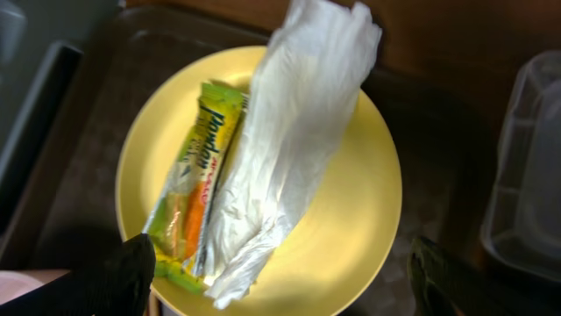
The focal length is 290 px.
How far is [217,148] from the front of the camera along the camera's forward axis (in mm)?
195

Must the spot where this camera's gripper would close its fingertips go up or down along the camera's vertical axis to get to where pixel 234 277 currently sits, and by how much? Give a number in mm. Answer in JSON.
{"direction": "down", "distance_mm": 41}

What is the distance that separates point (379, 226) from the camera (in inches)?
7.01

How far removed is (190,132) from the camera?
191 millimetres

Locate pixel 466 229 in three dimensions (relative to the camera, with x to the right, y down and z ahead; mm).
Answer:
(122, 47, 182)

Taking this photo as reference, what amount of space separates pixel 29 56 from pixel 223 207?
0.536ft

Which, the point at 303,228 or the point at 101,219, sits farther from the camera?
the point at 101,219

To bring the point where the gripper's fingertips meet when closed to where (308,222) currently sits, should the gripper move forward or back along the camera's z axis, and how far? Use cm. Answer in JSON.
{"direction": "forward", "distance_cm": 9.9}

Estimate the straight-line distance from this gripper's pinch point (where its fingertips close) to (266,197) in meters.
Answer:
0.094

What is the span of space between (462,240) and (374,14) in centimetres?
17.0

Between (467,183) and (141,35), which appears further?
(141,35)

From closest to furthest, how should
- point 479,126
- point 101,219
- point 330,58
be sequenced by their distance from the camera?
1. point 330,58
2. point 479,126
3. point 101,219

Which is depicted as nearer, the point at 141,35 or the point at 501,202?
the point at 501,202

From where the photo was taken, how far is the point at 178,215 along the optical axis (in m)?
0.189

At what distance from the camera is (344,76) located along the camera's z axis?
171mm

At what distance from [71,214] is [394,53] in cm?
27.2

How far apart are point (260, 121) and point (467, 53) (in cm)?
15.6

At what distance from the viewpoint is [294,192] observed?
181mm

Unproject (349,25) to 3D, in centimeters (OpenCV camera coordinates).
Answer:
(4.1, -7.6, 16.4)

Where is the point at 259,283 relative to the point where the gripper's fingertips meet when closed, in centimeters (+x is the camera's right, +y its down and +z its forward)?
(-1.3, 5.1, 9.8)

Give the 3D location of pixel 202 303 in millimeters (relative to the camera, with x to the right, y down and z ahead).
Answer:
(-50, 97, 187)

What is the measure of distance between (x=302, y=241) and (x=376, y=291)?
0.190ft

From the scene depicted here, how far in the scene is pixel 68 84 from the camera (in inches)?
8.50

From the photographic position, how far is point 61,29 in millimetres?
200

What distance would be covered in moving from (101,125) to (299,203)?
6.61 inches

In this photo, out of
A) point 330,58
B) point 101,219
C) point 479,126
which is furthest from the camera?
point 101,219

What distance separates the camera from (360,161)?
0.189 metres
